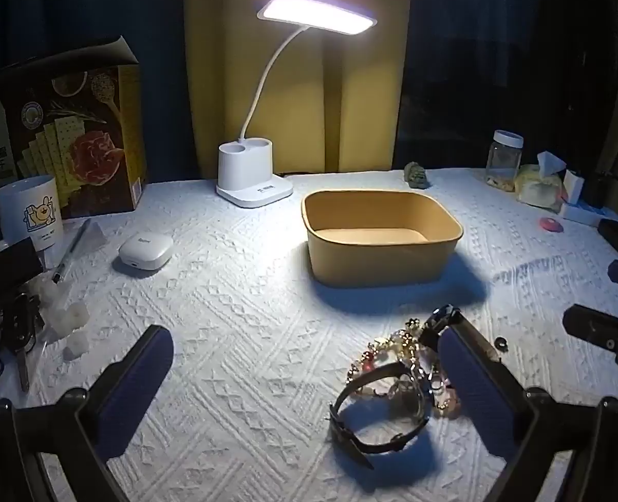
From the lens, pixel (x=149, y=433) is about 16.7 centimeters away.
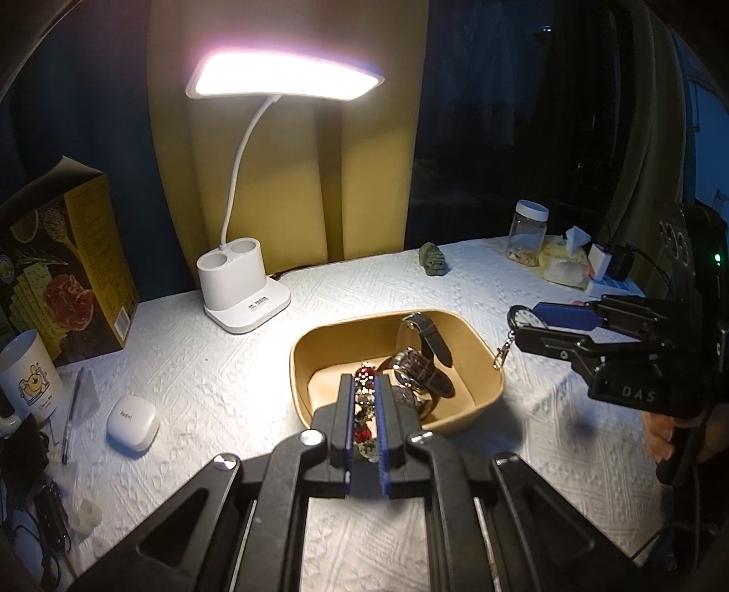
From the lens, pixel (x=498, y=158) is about 48.7 centimeters away.
